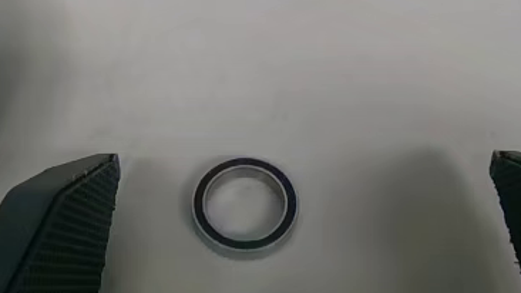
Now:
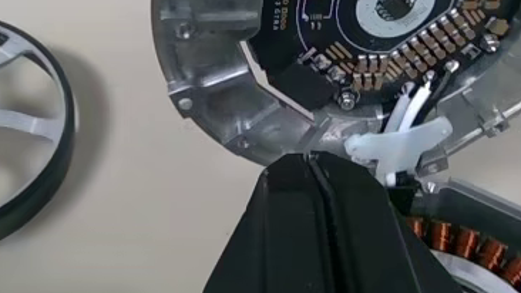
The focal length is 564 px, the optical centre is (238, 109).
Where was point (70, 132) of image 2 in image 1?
out of view
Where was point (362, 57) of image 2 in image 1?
out of view
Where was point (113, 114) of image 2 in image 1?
out of view
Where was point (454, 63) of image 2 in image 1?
out of view
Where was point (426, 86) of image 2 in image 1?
out of view
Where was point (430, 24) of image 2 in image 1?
out of view
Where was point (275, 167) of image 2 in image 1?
out of view
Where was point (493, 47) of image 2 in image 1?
out of view
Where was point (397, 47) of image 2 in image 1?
out of view
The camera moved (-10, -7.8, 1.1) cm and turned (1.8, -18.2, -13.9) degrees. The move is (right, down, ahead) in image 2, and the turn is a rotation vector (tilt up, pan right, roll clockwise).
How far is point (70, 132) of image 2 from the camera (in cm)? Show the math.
Same point in image 1: out of view, so can't triangulate
Depth by eye: about 17.7 cm
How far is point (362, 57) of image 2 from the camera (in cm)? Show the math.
Same point in image 1: out of view, so can't triangulate
Depth by eye: about 11.7 cm
